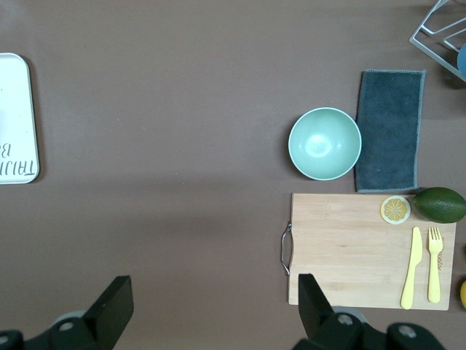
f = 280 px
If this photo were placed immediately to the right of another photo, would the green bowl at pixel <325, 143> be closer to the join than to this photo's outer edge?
no
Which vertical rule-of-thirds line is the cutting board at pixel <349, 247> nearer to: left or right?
right
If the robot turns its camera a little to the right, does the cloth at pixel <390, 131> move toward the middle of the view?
yes
